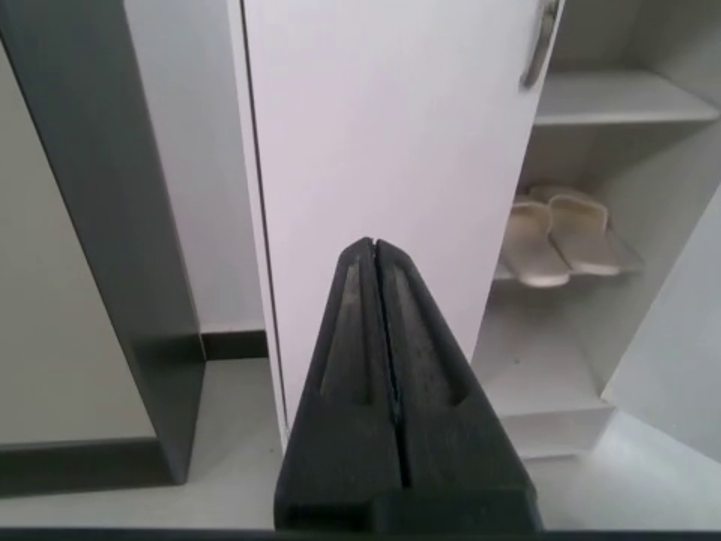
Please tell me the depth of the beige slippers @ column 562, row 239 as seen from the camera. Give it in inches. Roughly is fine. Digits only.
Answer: 27
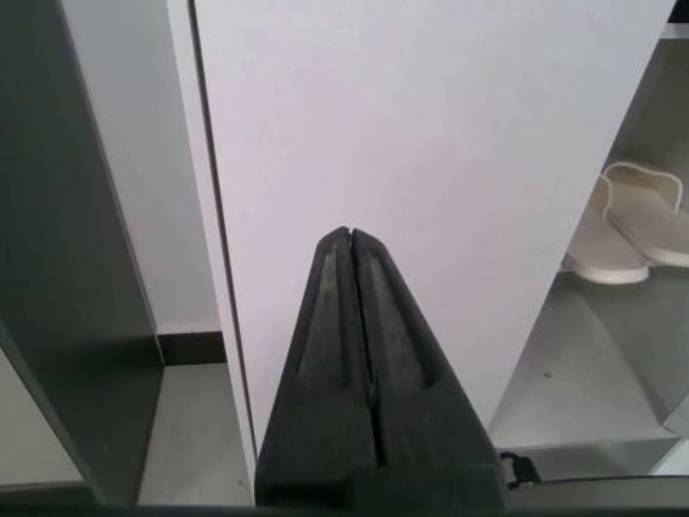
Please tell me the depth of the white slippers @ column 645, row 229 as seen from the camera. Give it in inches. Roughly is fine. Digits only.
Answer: 19
